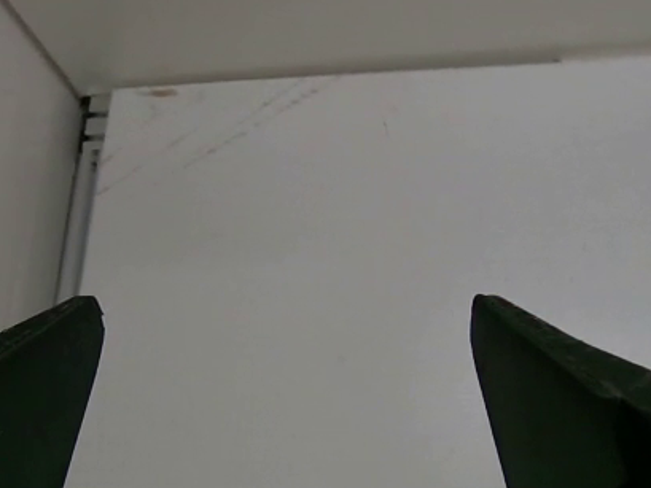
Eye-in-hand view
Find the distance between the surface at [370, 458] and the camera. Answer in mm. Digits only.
505

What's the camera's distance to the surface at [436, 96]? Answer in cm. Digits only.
62.9

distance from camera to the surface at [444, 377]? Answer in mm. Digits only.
524

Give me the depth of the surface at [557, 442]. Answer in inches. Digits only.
3.9

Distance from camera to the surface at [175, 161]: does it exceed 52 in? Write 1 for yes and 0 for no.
0

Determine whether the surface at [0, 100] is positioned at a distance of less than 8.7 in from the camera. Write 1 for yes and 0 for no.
0

